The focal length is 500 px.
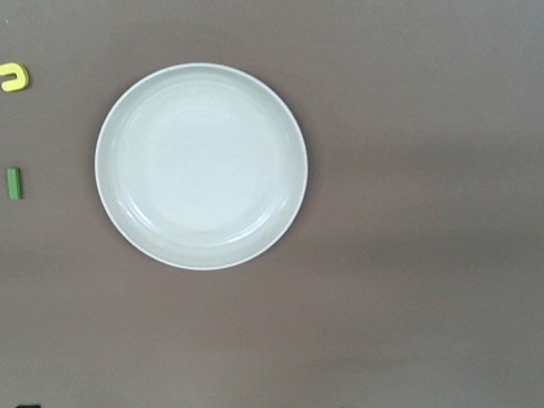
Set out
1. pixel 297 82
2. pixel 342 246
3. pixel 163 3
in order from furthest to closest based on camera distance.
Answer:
pixel 342 246, pixel 297 82, pixel 163 3

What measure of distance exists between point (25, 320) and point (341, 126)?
39.7 cm

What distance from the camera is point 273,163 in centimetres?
48.7

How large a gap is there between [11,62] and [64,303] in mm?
251

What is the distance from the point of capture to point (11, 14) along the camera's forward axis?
43.4 centimetres

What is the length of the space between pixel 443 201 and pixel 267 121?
0.197 meters

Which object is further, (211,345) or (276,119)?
(211,345)

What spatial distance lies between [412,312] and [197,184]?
0.275 m

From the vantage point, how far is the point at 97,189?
489 millimetres

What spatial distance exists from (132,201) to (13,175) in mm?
119

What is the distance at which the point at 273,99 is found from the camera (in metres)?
0.452

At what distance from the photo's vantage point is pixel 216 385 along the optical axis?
57.3cm

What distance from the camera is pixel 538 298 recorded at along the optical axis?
563 mm

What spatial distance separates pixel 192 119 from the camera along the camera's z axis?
0.471 meters

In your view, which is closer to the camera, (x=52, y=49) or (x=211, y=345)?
(x=52, y=49)

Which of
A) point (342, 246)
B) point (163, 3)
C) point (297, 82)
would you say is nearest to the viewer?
point (163, 3)

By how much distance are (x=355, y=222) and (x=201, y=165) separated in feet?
0.546

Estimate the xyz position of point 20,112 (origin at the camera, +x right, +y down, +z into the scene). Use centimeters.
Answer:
(-23.8, -8.7, 45.9)

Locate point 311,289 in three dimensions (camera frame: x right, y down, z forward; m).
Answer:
(0.042, 0.093, 0.541)

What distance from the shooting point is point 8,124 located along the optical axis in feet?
1.517

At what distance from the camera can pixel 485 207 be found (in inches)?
20.68

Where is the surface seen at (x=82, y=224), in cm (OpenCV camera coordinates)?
(-19.5, 2.1, 49.9)

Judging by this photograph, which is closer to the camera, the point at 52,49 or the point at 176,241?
the point at 52,49
